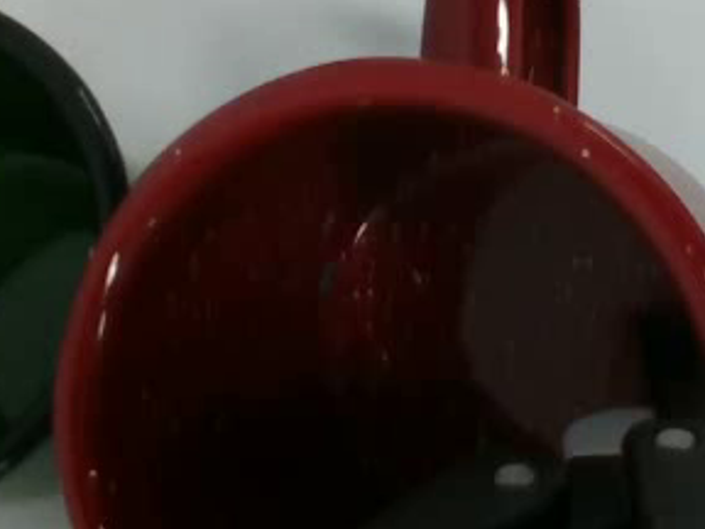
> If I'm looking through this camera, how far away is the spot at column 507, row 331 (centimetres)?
approximately 25.0 cm
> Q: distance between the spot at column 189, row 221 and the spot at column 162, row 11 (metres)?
approximately 0.129 m
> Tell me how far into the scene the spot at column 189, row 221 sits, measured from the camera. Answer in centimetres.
approximately 20.8 cm
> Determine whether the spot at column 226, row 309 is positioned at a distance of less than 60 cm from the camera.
yes
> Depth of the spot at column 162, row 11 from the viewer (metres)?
approximately 0.326 m
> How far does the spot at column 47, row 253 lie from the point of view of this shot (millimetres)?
approximately 324 mm
